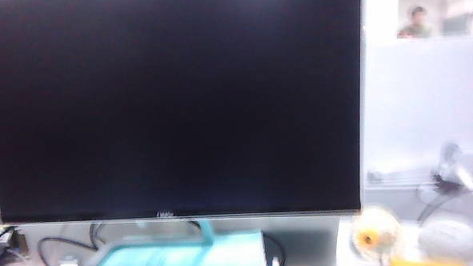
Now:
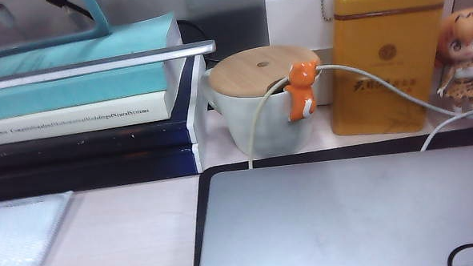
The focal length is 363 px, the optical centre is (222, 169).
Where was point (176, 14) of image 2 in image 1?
[262, 229]
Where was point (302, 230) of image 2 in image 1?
out of view
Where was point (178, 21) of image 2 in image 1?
[263, 234]
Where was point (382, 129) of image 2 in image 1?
out of view
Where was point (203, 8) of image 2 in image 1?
[283, 226]
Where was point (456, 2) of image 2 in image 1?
out of view
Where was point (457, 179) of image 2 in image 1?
out of view
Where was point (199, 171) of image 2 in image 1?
out of view
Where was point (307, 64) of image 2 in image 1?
out of view
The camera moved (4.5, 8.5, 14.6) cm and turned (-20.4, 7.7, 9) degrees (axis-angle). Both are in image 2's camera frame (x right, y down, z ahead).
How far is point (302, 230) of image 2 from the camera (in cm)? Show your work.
Same point in image 1: out of view, so can't triangulate
Depth by eye ≈ 23.9 cm
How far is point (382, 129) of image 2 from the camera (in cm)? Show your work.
Same point in image 1: out of view, so can't triangulate
Depth by eye ≈ 35.2 cm
